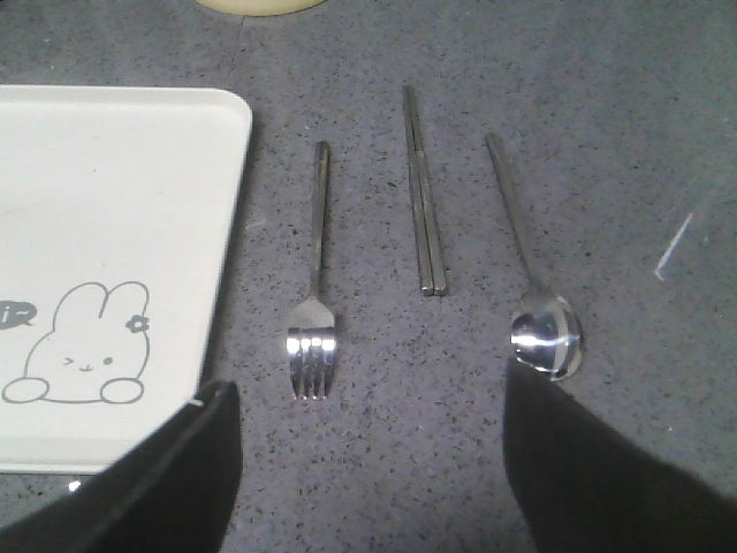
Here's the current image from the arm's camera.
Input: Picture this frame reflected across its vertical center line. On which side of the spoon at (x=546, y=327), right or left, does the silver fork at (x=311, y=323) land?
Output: right
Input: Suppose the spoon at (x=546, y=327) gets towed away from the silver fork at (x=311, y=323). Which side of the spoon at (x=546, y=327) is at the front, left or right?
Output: right
